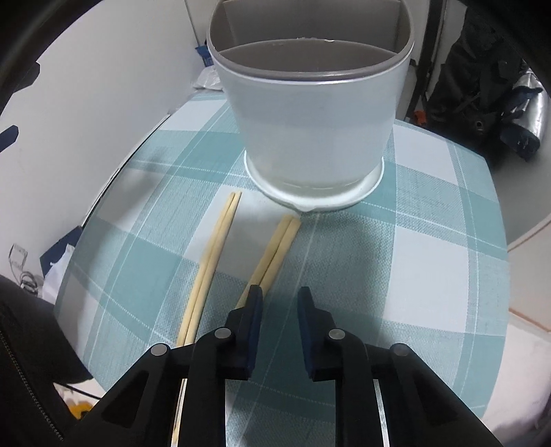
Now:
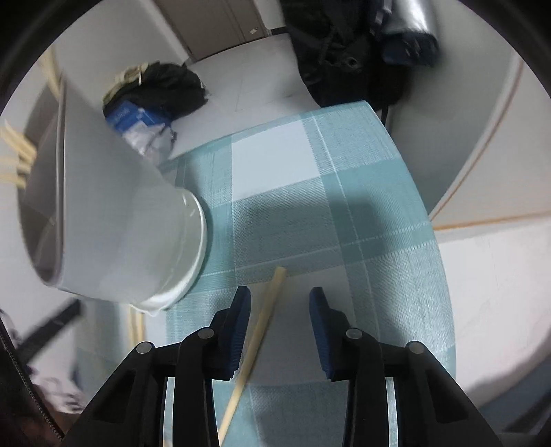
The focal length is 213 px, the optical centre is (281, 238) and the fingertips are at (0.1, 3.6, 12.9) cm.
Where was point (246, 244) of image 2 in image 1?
[407, 199]
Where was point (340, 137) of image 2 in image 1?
[469, 169]
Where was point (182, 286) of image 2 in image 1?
[345, 198]
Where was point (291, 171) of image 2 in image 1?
[440, 171]
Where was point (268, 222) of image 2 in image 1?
[424, 193]
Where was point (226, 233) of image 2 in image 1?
[389, 182]
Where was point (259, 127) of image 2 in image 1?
[415, 127]
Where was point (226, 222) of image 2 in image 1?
[390, 174]
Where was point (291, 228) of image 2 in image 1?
[439, 206]
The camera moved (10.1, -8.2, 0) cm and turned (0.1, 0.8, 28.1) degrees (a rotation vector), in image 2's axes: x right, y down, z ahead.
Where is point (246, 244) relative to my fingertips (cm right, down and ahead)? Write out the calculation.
Same point in image 1: (407, 199)
Lens distortion: too large to triangulate
Estimated depth ~ 15.4 cm
Right of the camera = (x - centre x) * depth / focal length = (246 - 281) * 15.4 / 213 = -2.5 cm
Down from the camera = (y - centre y) * depth / focal length = (244 - 238) * 15.4 / 213 = 0.4 cm
Offset = (right, down, depth) - fingertips = (-2.5, 0.4, 15.4) - (0.1, 3.6, 12.9) = (-2.6, -3.2, 2.5) cm
Between the fingers? no
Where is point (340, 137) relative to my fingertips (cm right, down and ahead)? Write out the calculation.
Same point in image 1: (469, 169)
Lens distortion: too large to triangulate
Estimated depth ~ 16.5 cm
Right of the camera ~ 5.1 cm
Down from the camera ~ -8.8 cm
Offset = (right, down, depth) - fingertips = (5.1, -8.8, 16.5) - (0.1, 3.6, 12.9) = (5.0, -12.4, 3.6) cm
Between the fingers? no
